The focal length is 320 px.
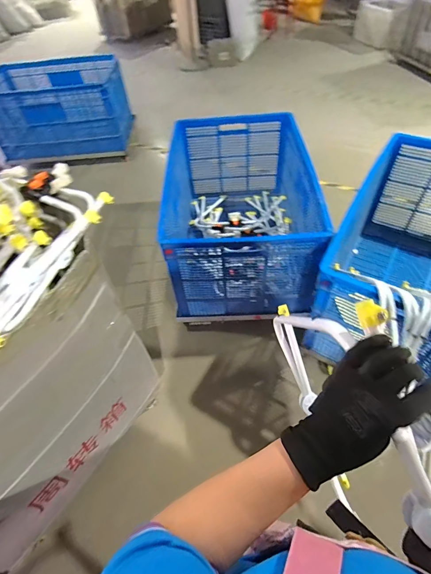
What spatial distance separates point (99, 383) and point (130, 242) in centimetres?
138.1

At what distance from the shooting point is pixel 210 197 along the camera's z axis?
2.397m

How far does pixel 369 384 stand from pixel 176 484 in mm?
1376

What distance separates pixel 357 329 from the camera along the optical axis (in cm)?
125.5

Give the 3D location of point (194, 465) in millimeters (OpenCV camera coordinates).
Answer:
(-92, 783, 1420)

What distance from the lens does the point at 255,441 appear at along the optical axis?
140.6 cm

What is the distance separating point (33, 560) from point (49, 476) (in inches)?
19.40

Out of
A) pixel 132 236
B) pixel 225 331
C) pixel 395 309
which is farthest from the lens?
pixel 132 236

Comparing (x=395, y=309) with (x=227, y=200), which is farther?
(x=227, y=200)

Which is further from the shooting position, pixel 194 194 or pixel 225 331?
pixel 194 194

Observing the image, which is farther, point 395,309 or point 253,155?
point 253,155

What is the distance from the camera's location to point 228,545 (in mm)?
301

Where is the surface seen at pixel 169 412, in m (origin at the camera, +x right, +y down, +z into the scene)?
(-0.211, 0.573, 1.475)

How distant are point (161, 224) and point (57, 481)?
3.217 feet

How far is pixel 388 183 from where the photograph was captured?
1980 mm

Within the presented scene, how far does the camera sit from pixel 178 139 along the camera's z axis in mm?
2031

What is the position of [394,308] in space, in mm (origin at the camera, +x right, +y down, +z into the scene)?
(562, 66, 1014)

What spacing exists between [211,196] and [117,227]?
0.715m

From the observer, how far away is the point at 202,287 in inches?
62.67

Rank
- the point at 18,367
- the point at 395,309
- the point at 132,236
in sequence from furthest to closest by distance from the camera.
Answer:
1. the point at 132,236
2. the point at 395,309
3. the point at 18,367

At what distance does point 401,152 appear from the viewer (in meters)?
1.794

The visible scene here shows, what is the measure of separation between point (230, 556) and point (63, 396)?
78.2 centimetres

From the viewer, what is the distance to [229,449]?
1416 millimetres
